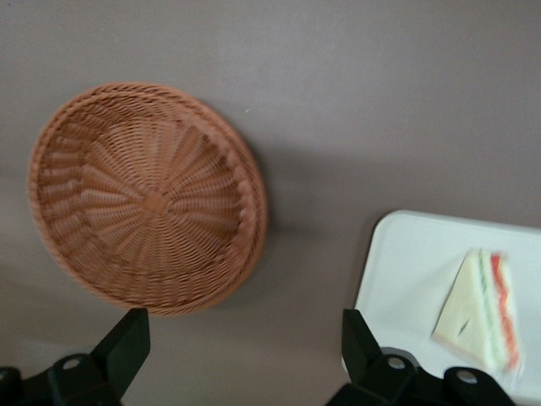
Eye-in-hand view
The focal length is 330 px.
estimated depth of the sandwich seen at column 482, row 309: 42.0 centimetres
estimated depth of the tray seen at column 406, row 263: 44.8 centimetres
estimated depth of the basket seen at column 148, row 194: 43.0 centimetres
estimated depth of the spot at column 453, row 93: 38.3 centimetres
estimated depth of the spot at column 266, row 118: 40.5 centimetres
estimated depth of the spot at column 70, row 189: 42.4 centimetres
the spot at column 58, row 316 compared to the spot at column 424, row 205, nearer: the spot at column 424, row 205
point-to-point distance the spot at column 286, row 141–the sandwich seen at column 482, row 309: 33.1 centimetres
